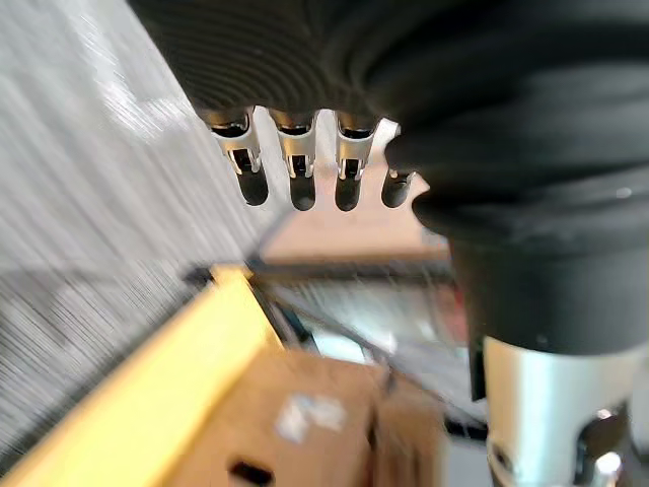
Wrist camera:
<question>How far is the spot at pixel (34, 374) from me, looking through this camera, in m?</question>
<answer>0.468 metres</answer>
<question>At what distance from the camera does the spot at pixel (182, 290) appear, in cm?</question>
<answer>68.1 centimetres</answer>
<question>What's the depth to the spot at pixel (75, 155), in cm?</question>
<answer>52.4 centimetres</answer>
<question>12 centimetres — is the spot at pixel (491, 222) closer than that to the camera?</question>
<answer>Yes</answer>
